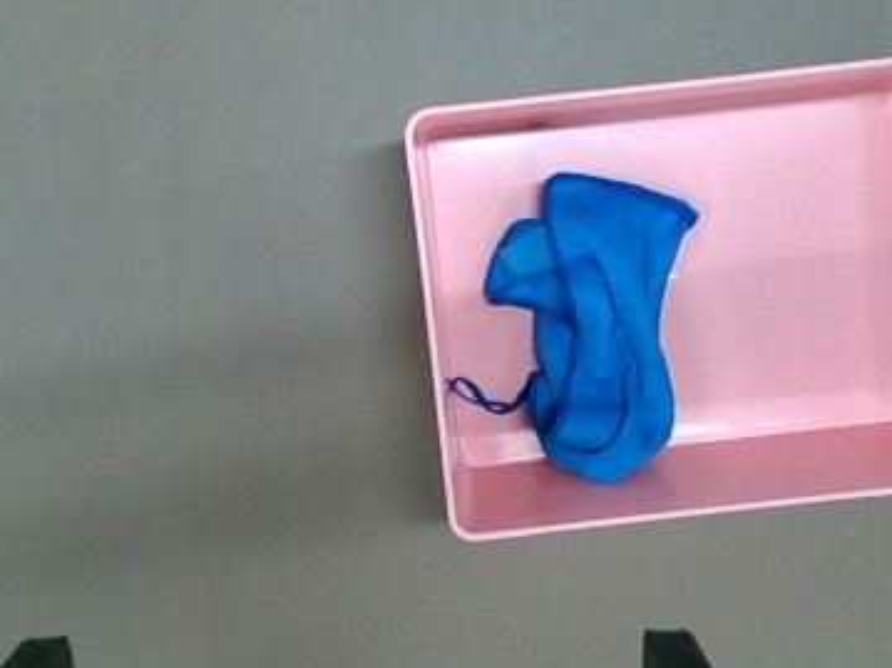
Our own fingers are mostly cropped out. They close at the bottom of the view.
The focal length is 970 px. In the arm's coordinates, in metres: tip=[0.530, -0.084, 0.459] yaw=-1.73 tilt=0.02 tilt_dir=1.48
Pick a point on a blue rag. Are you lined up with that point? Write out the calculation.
Blue rag: at (585, 266)
Where the gripper would land: (416, 310)
Gap right in the picture ~ 0.105 m
Gap up in the picture ~ 0.029 m
Picture right, in the arm's axes = (cos(yaw), sin(yaw)) = (cos(-1.73), sin(-1.73)) = (-0.159, -0.987)
Picture up, in the arm's axes = (-sin(yaw), cos(yaw)) = (0.987, -0.159)
Move = gap right * picture right + gap up * picture up = 0.105 * (-0.159, -0.987) + 0.029 * (0.987, -0.159) = (0.012, -0.108) m
Goal = tip + move = (0.530, -0.084) + (0.012, -0.108) = (0.542, -0.192) m
Length of the move = sqrt(0.012**2 + (-0.108)**2) = 0.109 m
Lined up (within 0.02 m)? 0.109 >= 0.02, so no
